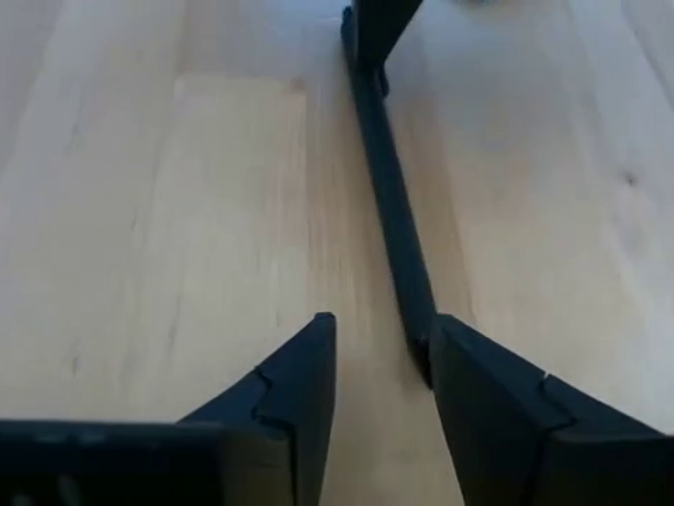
pixel (580, 153) vs pixel (355, 363), which is further away pixel (580, 153)
is pixel (207, 262) further away than 10 inches from cam no
What's the additional depth of pixel (504, 41) compared with pixel (389, 353)? Report lengths in inches. 2.7
Find the distance between pixel (509, 186) and the camera. Report lengths in inches. 6.1
